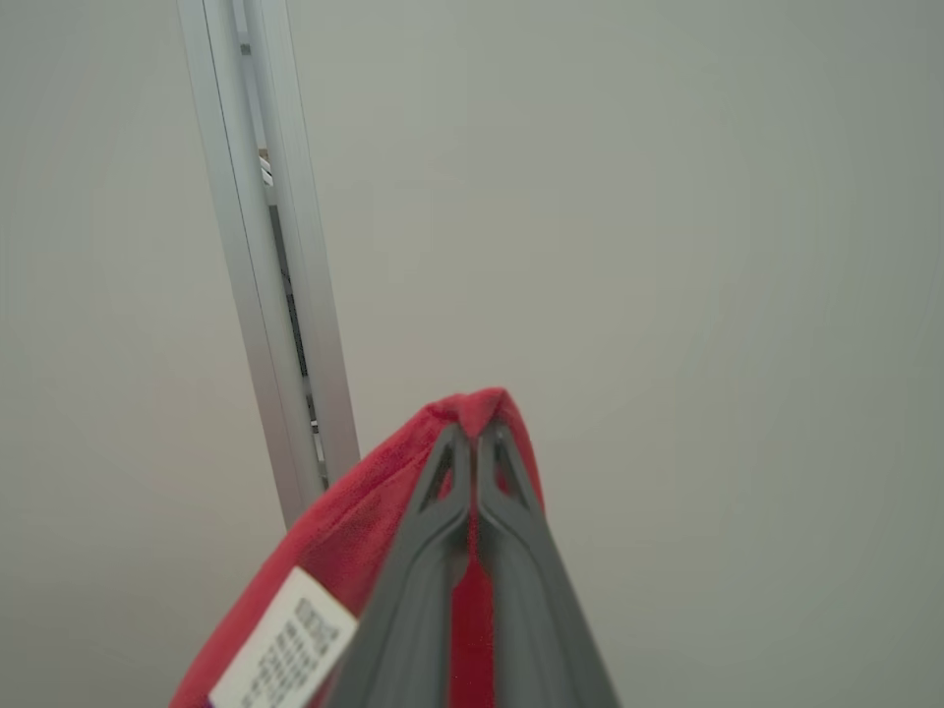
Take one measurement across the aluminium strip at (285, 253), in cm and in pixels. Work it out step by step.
Actual span ≈ 7.4 cm
Edge pixels: (227, 264), (325, 247)
Span in the image = √((325 − 227)² + (264 − 247)²) = 99 px
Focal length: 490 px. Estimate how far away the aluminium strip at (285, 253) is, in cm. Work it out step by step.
Distance = focal length × actual span / span in the image = 490 × 7.4 / 99 = 36.6 cm
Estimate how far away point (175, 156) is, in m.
0.340
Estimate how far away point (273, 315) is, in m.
0.376
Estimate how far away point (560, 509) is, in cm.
42.5
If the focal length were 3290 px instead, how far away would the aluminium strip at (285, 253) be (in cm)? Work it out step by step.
Distance = focal length × actual span / span in the image = 3290 × 7.4 / 99 = 245.9 cm
